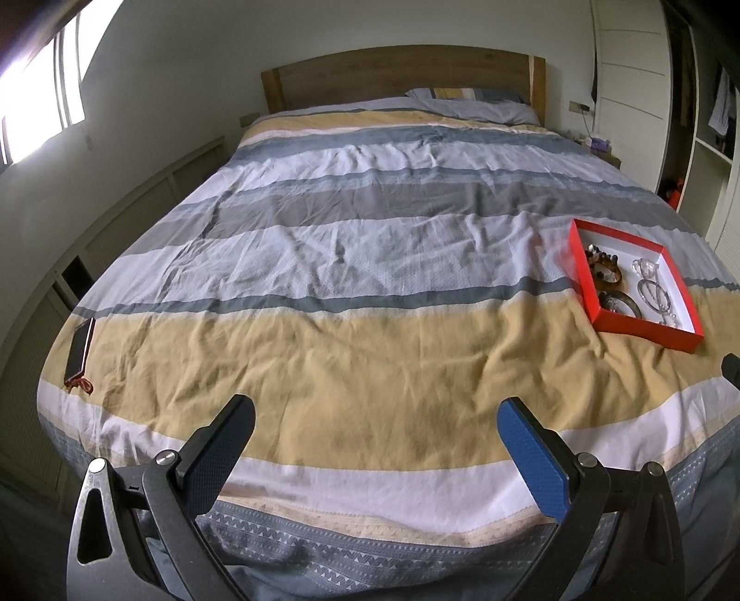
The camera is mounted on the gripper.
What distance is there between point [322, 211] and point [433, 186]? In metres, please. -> 0.23 metres
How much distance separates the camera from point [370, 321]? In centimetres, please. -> 30 centimetres
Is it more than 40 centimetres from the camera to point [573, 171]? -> Yes
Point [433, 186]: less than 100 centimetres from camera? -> Yes
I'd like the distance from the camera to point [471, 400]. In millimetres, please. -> 218 millimetres
